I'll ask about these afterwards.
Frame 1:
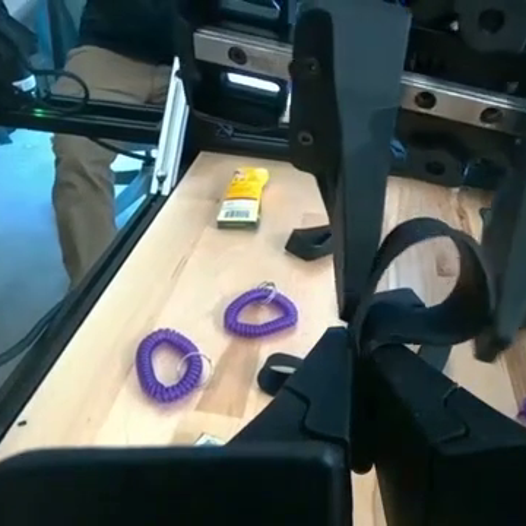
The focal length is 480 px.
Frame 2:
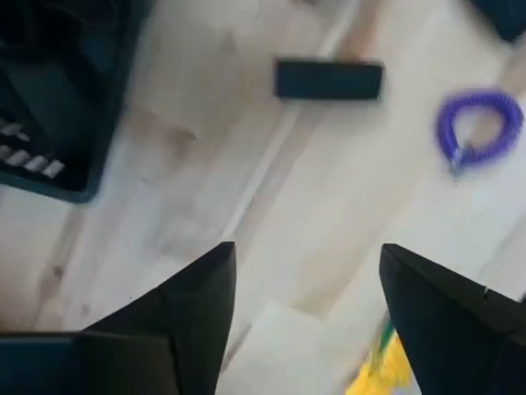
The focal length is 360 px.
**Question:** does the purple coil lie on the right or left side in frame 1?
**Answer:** left

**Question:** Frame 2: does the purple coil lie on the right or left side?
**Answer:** right

